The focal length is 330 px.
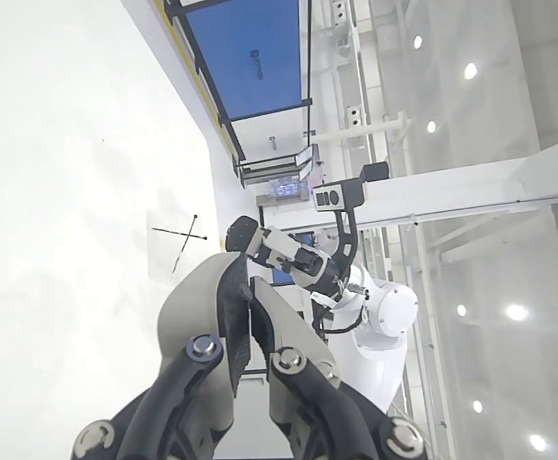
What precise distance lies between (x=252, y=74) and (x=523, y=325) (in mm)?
3749

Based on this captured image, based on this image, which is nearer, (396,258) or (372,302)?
(372,302)

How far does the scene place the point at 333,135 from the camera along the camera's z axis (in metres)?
4.993

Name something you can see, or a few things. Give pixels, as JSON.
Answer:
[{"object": "crossed zip ties", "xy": [188, 235]}]

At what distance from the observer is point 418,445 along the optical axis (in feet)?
0.215

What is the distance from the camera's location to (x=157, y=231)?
42.0 centimetres

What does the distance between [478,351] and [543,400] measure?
934mm

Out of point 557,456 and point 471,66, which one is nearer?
point 557,456

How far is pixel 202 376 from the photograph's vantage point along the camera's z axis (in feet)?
0.260

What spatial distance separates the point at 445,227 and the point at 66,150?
522.1 centimetres

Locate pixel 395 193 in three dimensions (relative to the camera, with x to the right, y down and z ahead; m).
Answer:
(1.300, -0.382, 3.749)

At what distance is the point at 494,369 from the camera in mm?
3812

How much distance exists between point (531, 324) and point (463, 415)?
1857 mm

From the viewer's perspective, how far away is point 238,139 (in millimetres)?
3865

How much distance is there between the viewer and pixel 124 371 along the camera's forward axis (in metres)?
0.280

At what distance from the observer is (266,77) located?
2.968 m

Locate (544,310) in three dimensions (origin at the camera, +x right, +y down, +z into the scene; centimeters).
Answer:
(263.6, 81.5, 325.9)

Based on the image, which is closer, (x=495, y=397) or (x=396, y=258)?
(x=495, y=397)
